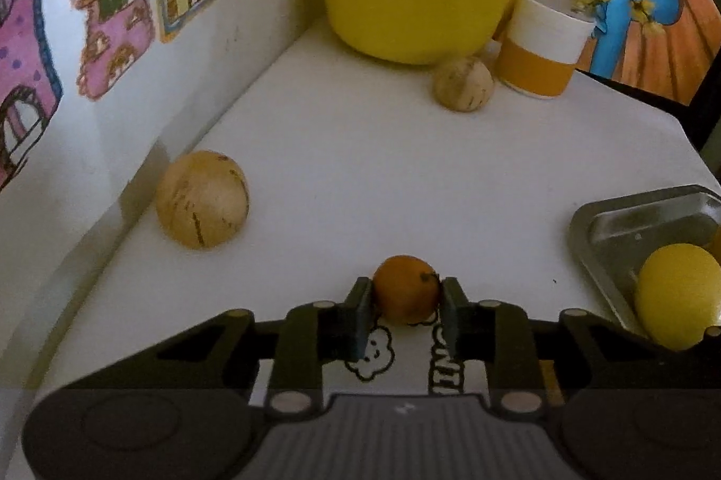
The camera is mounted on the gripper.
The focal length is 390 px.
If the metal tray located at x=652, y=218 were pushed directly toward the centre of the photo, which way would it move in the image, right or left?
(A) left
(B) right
(A) left
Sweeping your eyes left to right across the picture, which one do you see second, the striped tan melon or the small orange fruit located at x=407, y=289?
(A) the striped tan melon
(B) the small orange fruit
(B) the small orange fruit
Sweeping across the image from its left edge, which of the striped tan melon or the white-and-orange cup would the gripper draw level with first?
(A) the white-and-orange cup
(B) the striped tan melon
(B) the striped tan melon
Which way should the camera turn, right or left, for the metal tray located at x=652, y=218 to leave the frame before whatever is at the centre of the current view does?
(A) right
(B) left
(B) left
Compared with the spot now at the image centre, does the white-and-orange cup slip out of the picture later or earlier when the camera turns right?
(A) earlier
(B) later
(B) later
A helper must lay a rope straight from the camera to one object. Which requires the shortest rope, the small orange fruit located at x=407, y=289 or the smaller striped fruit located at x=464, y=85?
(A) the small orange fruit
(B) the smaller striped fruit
(A) the small orange fruit
